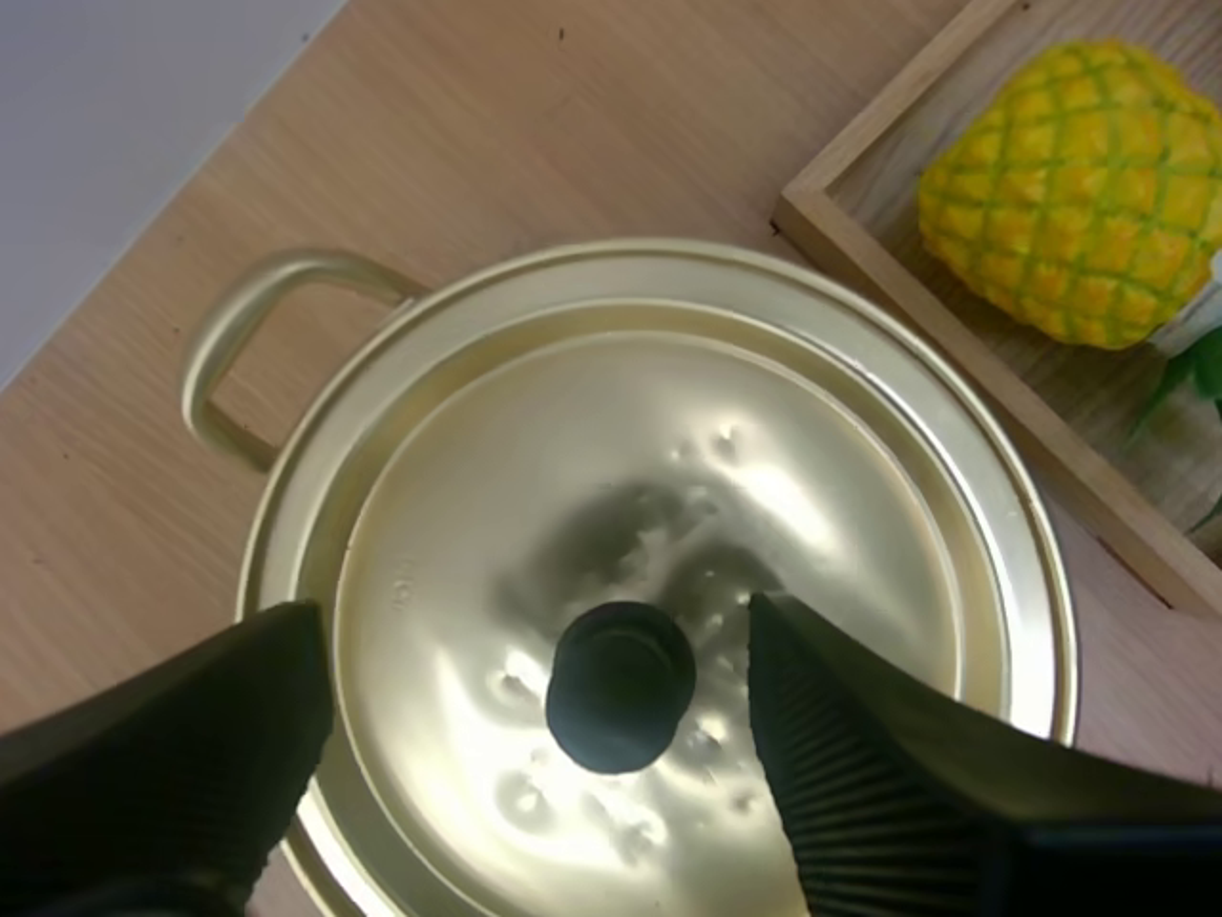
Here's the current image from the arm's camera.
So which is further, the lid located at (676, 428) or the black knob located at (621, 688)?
the lid
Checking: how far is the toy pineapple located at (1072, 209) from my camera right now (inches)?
6.0 in
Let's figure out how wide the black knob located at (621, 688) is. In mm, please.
25 mm
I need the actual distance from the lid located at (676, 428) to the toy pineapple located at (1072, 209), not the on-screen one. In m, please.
0.094 m
